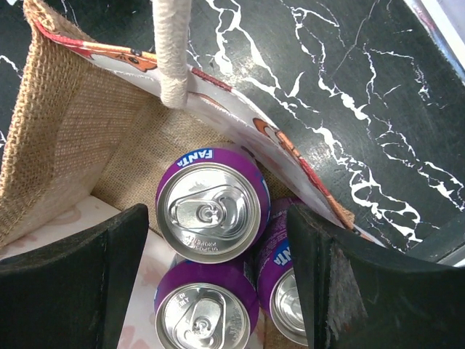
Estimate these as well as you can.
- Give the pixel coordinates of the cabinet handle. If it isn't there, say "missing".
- missing
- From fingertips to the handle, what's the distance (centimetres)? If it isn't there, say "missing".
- 8.4 cm
